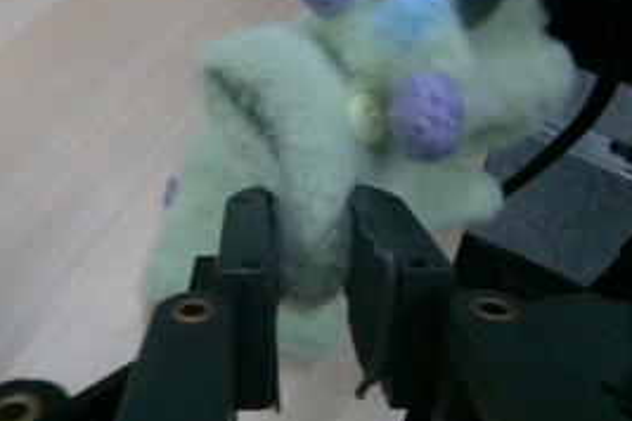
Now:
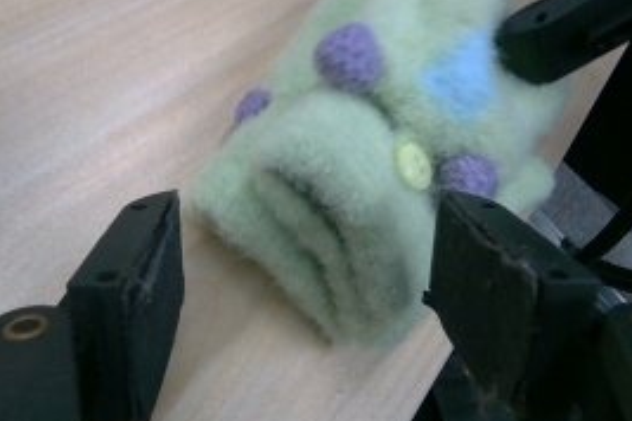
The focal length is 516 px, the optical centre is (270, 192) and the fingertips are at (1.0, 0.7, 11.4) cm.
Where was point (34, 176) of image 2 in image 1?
[18, 320]
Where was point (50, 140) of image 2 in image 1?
[23, 286]
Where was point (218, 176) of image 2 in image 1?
[154, 267]
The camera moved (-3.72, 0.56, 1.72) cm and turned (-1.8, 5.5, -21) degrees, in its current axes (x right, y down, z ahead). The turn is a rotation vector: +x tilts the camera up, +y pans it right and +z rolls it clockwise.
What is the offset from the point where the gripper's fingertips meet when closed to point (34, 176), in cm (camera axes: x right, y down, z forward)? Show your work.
Match in image 1: (18, 320)
Lens distortion: small
Corrected for the turn = (18, 320) rotated by (1.8, -5.5, 21) degrees = (-73, 197)
Disparity in x = -73 − 34 = -107 px
Pixels from centre = -73 − 270 = -343 px
Depth = (focal length × move right − pixels from centre × move ahead) ÷ disparity = (516 × (-3.72) − (-343) × 1.72) ÷ (-107) = (-1919.52 − (-589.96)) ÷ (-107) = -1329.56 ÷ (-107) = 12.4 cm
Right of the camera = (x − centre x) × depth ÷ focal length = (34 − 270) × 12.4 ÷ 516 = -5.7 cm
Down from the camera = (y − centre y) × depth ÷ focal length = (176 − 192) × 12.4 ÷ 516 = -0.4 cm
Offset = (right, down, depth) − fingertips = (-5.7, -0.4, 12.4) − (1.0, 0.7, 11.4) = (-6.7, -1.1, 1.0) cm
Would closing now pinch that exact spot? no
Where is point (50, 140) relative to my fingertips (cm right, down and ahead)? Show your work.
Match in image 1: (23, 286)
Lens distortion: small
Corrected for the turn = (23, 286) rotated by (1.8, -5.5, 21) degrees = (-55, 166)
Disparity in x = -55 − 50 = -105 px
Pixels from centre = -55 − 270 = -325 px
Depth = (focal length × move right − pixels from centre × move ahead) ÷ disparity = (516 × (-3.72) − (-325) × 1.72) ÷ (-105) = (-1919.52 − (-559)) ÷ (-105) = -1360.52 ÷ (-105) = 13.0 cm
Right of the camera = (x − centre x) × depth ÷ focal length = (50 − 270) × 13.0 ÷ 516 = -5.5 cm
Down from the camera = (y − centre y) × depth ÷ focal length = (140 − 192) × 13.0 ÷ 516 = -1.3 cm
Offset = (right, down, depth) − fingertips = (-5.5, -1.3, 13.0) − (1.0, 0.7, 11.4) = (-6.5, -2.0, 1.6) cm
Would closing now pinch that exact spot? no
